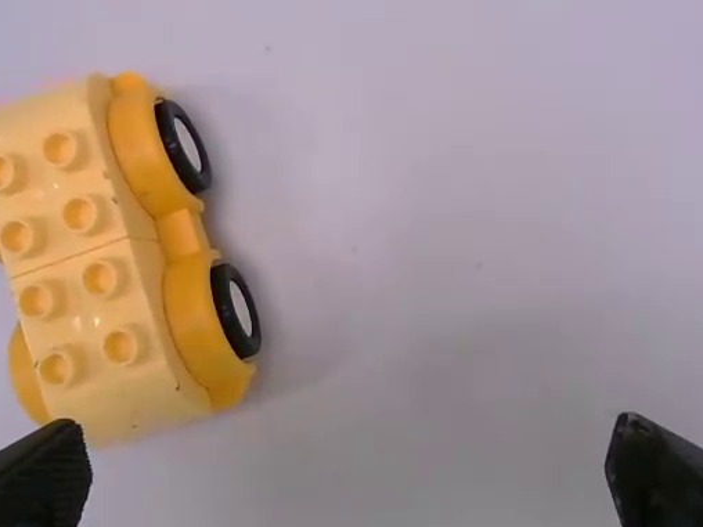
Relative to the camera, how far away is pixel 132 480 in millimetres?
163

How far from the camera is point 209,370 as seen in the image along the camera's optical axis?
130mm

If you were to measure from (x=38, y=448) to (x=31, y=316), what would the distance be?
0.050m

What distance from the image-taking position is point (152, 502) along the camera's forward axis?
16.3 centimetres

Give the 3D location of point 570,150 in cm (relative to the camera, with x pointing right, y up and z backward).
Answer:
(6.3, 3.3, -15.7)

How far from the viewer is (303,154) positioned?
16.1 centimetres

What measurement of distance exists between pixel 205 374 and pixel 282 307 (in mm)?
37

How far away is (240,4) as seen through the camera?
0.533 ft

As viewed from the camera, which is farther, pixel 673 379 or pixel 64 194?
pixel 673 379

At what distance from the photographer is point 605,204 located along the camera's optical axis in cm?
15.6

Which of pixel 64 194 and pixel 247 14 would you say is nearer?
pixel 64 194

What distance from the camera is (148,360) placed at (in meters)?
0.121

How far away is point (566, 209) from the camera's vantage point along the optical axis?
15.7cm

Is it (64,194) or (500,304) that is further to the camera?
(500,304)

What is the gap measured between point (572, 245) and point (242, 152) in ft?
0.329

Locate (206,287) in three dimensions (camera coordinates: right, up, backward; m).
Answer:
(-0.034, -0.006, -0.129)

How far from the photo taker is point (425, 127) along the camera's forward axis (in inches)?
6.26

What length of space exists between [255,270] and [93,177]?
53 millimetres

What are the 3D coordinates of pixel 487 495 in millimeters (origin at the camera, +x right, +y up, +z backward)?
(39, -67, -157)

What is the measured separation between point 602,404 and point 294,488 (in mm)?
92

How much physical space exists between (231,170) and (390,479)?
0.336ft
